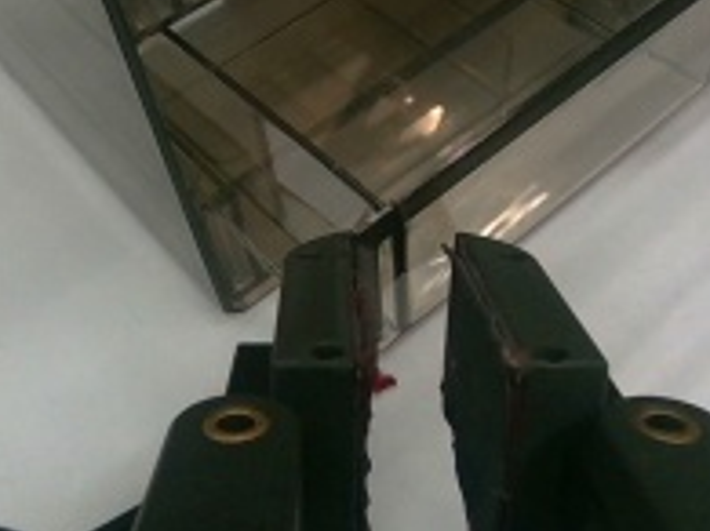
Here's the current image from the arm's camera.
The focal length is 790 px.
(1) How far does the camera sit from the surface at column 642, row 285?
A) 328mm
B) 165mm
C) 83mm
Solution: B
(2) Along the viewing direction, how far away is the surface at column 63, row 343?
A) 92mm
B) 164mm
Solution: B
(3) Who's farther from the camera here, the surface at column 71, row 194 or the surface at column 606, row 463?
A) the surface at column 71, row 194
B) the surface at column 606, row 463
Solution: A
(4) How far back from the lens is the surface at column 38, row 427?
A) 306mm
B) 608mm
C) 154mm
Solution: C
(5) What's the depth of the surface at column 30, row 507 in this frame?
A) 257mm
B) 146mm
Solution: B
